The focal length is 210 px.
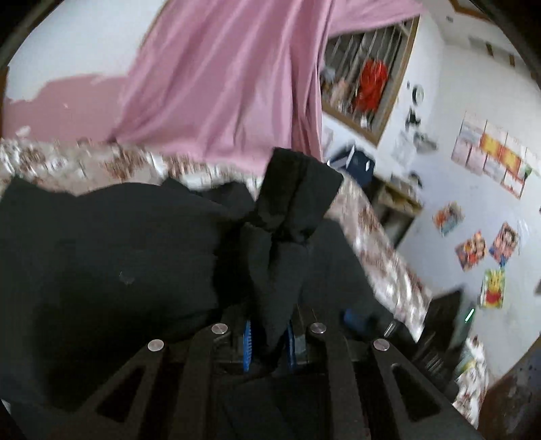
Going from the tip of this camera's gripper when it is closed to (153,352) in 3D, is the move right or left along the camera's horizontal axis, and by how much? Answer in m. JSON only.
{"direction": "left", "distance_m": 0.041}

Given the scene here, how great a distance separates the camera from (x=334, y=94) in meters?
1.102

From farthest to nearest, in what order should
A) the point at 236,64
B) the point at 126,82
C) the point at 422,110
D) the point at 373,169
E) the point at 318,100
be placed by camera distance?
the point at 422,110
the point at 373,169
the point at 318,100
the point at 236,64
the point at 126,82

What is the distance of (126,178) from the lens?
481 millimetres

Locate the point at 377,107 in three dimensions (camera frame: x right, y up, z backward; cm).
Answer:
(92.6, 106.7, -131.9)

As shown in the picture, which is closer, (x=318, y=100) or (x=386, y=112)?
(x=318, y=100)

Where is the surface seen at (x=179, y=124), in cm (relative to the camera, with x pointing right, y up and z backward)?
(-39.8, 50.4, -78.9)

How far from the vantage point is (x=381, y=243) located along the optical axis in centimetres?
84.3

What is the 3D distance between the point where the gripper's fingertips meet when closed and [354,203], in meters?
1.031

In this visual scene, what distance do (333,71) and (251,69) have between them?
0.677 meters

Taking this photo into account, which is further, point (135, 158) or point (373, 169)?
point (373, 169)

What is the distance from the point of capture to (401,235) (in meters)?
2.045

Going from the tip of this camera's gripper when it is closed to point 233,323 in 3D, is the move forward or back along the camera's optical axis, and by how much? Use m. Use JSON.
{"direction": "back", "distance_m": 0.049}

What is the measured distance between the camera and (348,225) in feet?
3.005

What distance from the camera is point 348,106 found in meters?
1.228

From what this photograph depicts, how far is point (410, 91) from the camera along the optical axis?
1.242 meters

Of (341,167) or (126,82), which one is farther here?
(341,167)

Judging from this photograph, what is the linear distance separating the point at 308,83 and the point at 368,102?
75.8cm

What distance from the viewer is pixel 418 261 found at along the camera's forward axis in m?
1.849

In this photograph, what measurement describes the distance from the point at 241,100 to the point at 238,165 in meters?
0.325

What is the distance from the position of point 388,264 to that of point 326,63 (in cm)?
127.3

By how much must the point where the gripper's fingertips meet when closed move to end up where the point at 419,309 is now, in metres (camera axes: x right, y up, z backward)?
(0.504, -0.211, -0.391)

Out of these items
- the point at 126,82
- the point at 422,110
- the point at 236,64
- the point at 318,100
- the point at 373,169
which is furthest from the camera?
the point at 422,110

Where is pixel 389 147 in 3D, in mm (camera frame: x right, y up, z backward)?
(1142, 825, -1584)

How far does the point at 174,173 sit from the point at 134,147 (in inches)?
7.40

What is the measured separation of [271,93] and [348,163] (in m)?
0.719

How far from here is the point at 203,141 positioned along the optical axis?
922 mm
